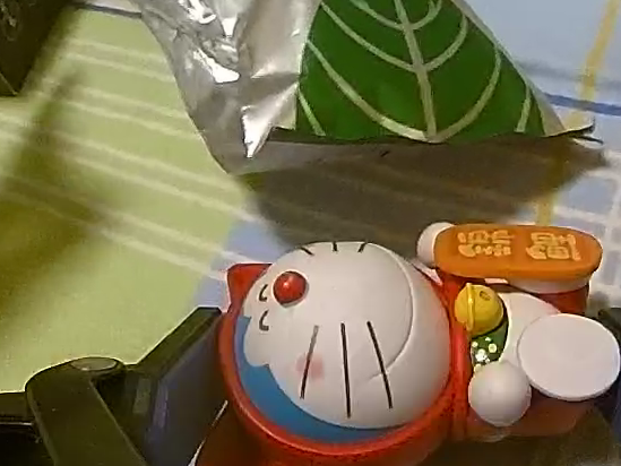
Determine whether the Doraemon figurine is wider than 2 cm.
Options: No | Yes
Yes
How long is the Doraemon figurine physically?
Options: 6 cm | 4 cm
6 cm
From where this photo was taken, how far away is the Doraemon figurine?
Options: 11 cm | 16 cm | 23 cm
11 cm
